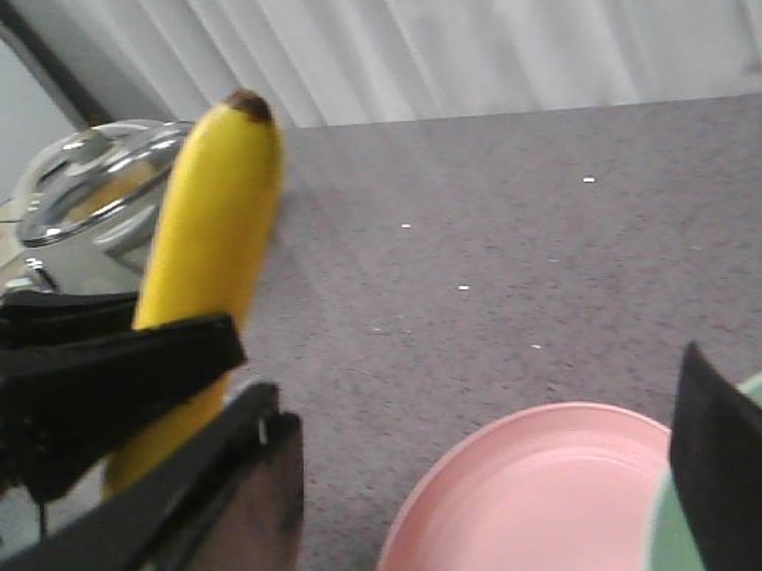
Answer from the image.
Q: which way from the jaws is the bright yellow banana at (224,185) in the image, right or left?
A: left
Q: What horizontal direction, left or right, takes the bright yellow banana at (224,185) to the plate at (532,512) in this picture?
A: right
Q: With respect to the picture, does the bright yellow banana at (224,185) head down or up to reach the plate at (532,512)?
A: down
